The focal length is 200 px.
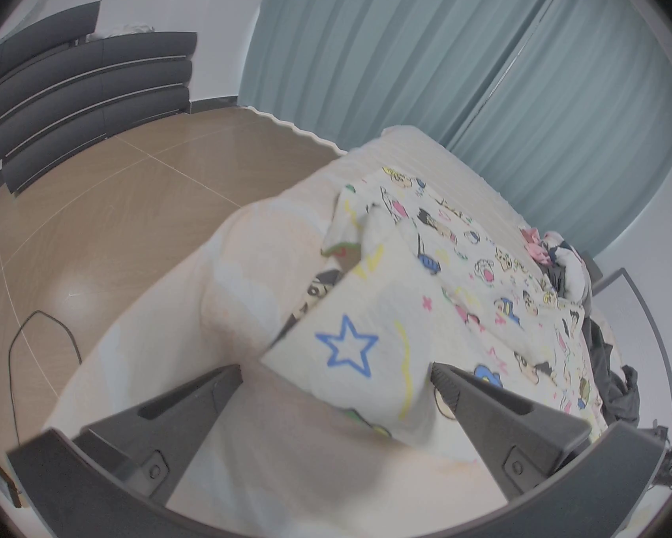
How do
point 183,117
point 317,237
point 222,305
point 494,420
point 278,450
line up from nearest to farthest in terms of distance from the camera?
1. point 494,420
2. point 278,450
3. point 222,305
4. point 317,237
5. point 183,117

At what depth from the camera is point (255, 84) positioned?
4.046 feet

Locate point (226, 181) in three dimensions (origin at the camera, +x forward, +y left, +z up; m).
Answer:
(0.759, 0.460, 0.369)

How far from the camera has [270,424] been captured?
0.072 metres

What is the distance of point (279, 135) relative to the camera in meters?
1.232

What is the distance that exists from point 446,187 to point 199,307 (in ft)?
1.540

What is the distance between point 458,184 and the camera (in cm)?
47.8

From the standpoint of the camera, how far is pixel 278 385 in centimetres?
8.1

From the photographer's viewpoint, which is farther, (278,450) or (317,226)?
(317,226)

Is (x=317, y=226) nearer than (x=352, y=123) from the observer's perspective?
Yes

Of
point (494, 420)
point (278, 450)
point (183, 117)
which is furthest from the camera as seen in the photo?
point (183, 117)

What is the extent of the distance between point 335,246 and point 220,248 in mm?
71

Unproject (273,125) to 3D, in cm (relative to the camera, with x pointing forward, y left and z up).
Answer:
(132.6, 47.8, 109.9)

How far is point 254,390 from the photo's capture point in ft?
0.260

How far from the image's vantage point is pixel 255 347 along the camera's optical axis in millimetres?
85

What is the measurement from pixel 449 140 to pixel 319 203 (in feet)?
4.805

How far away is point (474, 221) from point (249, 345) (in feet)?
1.115

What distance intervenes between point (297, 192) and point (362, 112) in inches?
57.87

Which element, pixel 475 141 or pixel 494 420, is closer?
pixel 494 420

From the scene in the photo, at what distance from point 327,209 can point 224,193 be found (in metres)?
0.737

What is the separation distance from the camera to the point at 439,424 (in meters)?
0.083

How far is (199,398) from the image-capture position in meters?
0.057

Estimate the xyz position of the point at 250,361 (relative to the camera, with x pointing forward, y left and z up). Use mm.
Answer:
(83, 38, -42)
